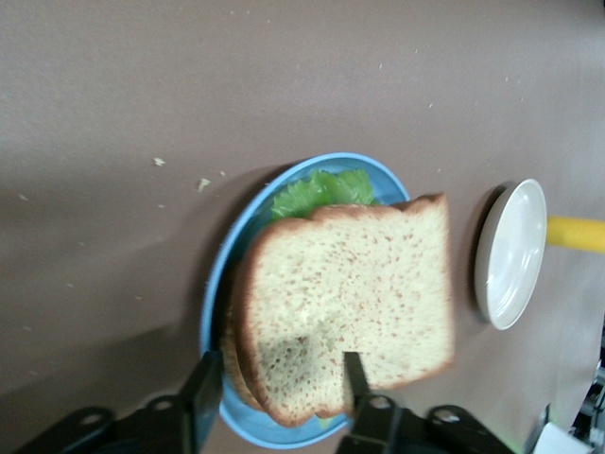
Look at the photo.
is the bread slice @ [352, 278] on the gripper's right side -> yes
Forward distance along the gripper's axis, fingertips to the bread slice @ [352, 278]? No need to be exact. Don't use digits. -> forty millimetres
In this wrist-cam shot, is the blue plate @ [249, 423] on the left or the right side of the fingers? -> left
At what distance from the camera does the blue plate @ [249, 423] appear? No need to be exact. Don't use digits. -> two hundred twenty-six millimetres
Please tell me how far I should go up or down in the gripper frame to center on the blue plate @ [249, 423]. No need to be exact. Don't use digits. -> sixty-two millimetres down
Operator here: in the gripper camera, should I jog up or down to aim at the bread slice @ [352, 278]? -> up
